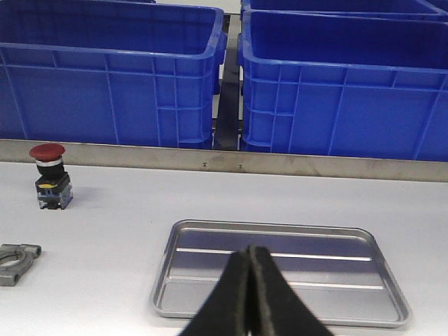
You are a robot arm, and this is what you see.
Hey, is the tray at 334,268 within 500 millimeters of your fingertips right now? Answer in JSON.
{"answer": true}
